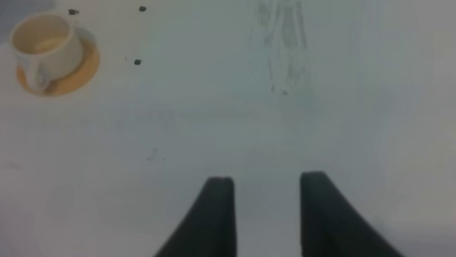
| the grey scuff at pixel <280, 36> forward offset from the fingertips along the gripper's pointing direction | 35.8 cm |
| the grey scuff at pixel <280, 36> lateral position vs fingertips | 3.4 cm right |
